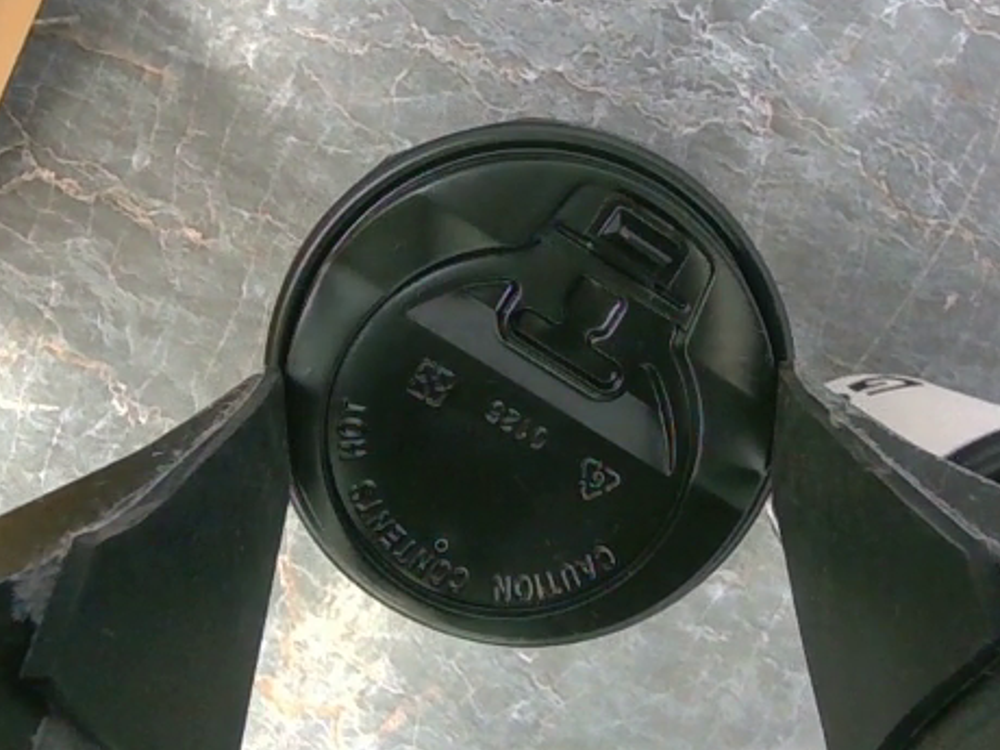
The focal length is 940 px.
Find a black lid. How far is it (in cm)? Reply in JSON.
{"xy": [531, 340], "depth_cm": 14.7}
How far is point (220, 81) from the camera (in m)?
0.258
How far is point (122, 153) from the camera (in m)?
0.259
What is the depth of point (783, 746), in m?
0.293
